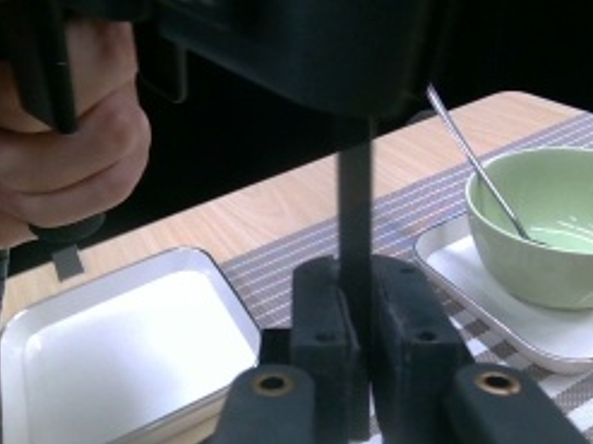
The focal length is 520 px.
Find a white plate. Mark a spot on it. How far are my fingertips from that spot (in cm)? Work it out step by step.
Where the fingertips would meet: pixel (347, 297), depth ≈ 11.2 cm
White plate: pixel (126, 354), depth ≈ 34.3 cm
Ahead = object depth - fingertip depth = 34.3 - 11.2 = 23.1 cm
Right of the fingertips ≈ -12.7 cm
Down from the fingertips ≈ 5.1 cm
Distance = sqrt(ahead^2 + right^2 + down^2) = sqrt(23.1^2 + (-12.7)^2 + 5.1^2) = 26.8 cm
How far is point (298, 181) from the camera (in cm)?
51.1
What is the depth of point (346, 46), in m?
0.062
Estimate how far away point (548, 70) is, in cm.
128.6
